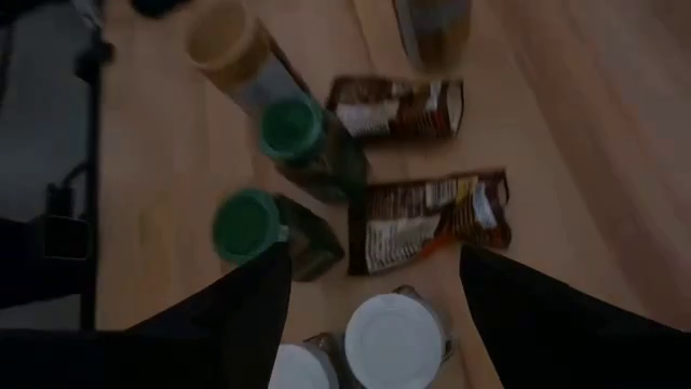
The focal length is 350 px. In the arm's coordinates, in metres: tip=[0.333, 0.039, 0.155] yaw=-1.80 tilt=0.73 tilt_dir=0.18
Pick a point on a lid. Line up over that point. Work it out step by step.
Lid: pixel (394, 338)
Where the gripper would land: (438, 283)
Error right in the picture ~ -0.009 m
Error up in the picture ~ -0.030 m
Picture right, in the arm's axes = (cos(yaw), sin(yaw)) = (cos(-1.80), sin(-1.80)) = (-0.227, -0.974)
Picture up, in the arm's axes = (-sin(yaw), cos(yaw)) = (0.974, -0.227)
Move = error right * picture right + error up * picture up = -0.009 * (-0.227, -0.974) + (-0.030) * (0.974, -0.227) = (-0.027, 0.016) m
Target = tip + move = (0.333, 0.039) + (-0.027, 0.016) = (0.306, 0.055) m
Distance to move = sqrt((-0.027)**2 + 0.016**2) = 0.031 m
Lined up before moving (within 0.02 m)? 0.031 >= 0.02, so no
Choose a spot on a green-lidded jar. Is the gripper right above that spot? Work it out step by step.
Green-lidded jar: pixel (262, 220)
Where the gripper would land: (438, 283)
Error right in the picture ~ -0.081 m
Error up in the picture ~ 0.029 m
Picture right, in the arm's axes = (cos(yaw), sin(yaw)) = (cos(-1.80), sin(-1.80)) = (-0.227, -0.974)
Picture up, in the arm's axes = (-sin(yaw), cos(yaw)) = (0.974, -0.227)
Move = error right * picture right + error up * picture up = -0.081 * (-0.227, -0.974) + 0.029 * (0.974, -0.227) = (0.047, 0.072) m
Target = tip + move = (0.333, 0.039) + (0.047, 0.072) = (0.380, 0.111) m
Distance to move = sqrt(0.047**2 + 0.072**2) = 0.086 m
Lined up (within 0.02 m)? 0.086 >= 0.02, so no
